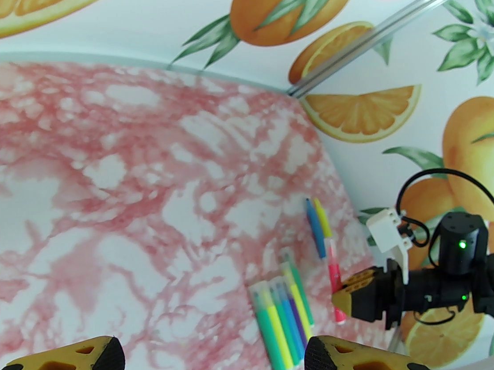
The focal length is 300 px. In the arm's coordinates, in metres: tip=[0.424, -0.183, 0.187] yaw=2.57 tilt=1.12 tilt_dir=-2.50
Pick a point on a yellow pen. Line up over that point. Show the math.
Yellow pen: pixel (266, 296)
Spot straight below the gripper: (75, 347)
Error right in the picture ≈ 0.230 m
Error up in the picture ≈ 0.079 m
Picture right, in the arm's axes = (cos(yaw), sin(yaw)) = (cos(2.57), sin(2.57)) = (-0.841, 0.541)
Picture up, in the arm's axes = (-sin(yaw), cos(yaw)) = (-0.541, -0.841)
Move = error right × picture right + error up × picture up = 0.230 × (-0.841, 0.541) + 0.079 × (-0.541, -0.841) = (-0.236, 0.058) m
New position = tip + move = (0.424, -0.183) + (-0.236, 0.058) = (0.188, -0.125) m
Length of the move = √((-0.236)² + 0.058²) = 0.243 m
Lined up already (within 0.02 m)? 0.243 ≥ 0.02, so no
